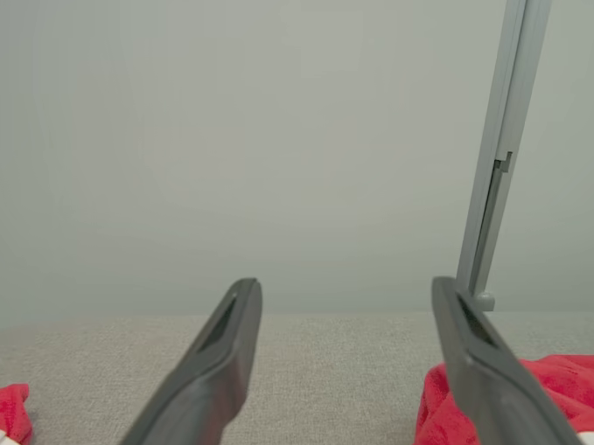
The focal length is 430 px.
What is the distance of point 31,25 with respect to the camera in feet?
1.949

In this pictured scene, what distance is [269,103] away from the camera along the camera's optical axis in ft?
2.067

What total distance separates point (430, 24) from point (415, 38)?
0.028 metres

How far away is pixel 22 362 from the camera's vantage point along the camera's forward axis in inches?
15.06

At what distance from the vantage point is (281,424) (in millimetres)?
290

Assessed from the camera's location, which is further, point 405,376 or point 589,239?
point 589,239

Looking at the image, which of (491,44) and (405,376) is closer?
(405,376)

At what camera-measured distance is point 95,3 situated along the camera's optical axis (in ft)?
1.927

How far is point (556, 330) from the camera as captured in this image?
408 millimetres

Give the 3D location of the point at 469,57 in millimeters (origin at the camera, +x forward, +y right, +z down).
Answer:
(612, 249, -240)

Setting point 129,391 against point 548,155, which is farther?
point 548,155

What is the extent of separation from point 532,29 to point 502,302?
459mm

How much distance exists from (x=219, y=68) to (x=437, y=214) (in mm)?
393

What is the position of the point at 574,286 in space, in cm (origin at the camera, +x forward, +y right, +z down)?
(74.2, 52.4, 11.9)

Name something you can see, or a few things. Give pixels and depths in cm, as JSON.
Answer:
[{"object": "pale wall", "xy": [147, 100], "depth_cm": 62.7}]

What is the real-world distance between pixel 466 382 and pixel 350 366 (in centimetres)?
29.4

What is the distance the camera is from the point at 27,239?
2.252ft

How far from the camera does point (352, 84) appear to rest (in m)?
0.623
